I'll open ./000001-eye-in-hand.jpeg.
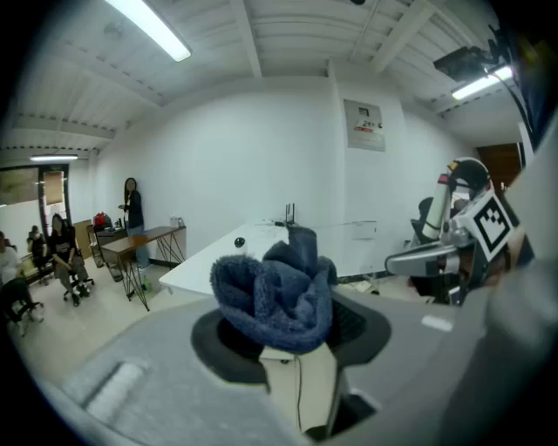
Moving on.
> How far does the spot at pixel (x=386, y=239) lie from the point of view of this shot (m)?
Around 1.22 m
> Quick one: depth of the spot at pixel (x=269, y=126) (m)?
Around 1.27 m
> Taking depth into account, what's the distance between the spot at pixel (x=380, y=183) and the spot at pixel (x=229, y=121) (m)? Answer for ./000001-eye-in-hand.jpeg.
Around 1.82 m
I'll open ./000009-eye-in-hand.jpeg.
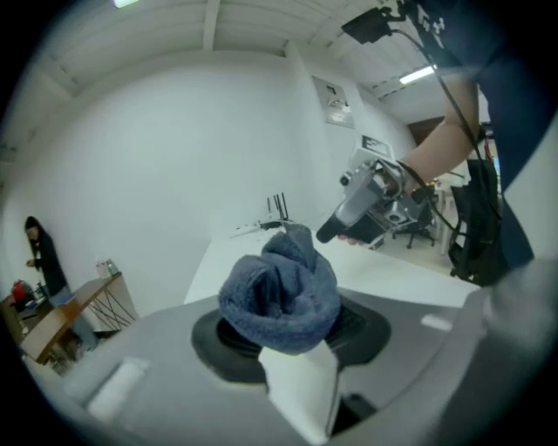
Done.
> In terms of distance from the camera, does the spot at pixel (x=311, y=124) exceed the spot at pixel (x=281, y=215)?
Yes
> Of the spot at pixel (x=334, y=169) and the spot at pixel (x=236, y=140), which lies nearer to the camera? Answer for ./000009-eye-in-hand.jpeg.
The spot at pixel (x=236, y=140)
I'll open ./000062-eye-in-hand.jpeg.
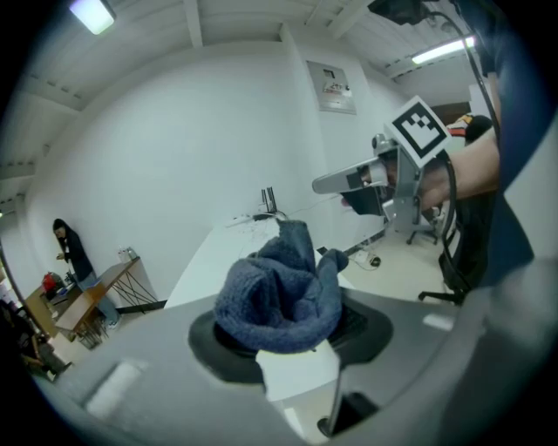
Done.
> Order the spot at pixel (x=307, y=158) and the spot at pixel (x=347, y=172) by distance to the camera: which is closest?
The spot at pixel (x=347, y=172)
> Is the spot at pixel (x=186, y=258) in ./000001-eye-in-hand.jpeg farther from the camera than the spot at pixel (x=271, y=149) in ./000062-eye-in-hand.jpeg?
Yes
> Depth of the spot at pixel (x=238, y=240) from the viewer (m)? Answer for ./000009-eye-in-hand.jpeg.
Around 0.77 m
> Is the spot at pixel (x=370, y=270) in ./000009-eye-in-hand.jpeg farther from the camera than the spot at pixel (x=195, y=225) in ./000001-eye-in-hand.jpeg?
No
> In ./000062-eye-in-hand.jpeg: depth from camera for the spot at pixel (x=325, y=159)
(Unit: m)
Around 1.03 m
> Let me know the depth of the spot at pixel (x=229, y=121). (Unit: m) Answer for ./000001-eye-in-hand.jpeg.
Around 1.28 m
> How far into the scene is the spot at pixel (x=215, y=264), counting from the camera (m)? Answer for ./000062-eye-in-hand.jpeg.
Around 0.53 m
